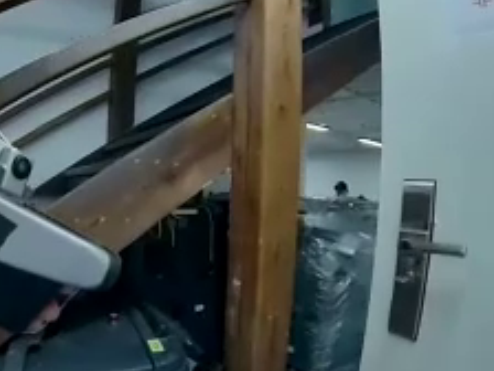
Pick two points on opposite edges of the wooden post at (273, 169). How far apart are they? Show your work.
True size ~ 19.4 cm
Edges: (232, 168), (300, 170)
Size in pixels = sqrt((300 - 232)**2 + (170 - 168)**2) = 68 px
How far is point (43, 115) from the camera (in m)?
1.72
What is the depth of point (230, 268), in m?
0.99
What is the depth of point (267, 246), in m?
0.90
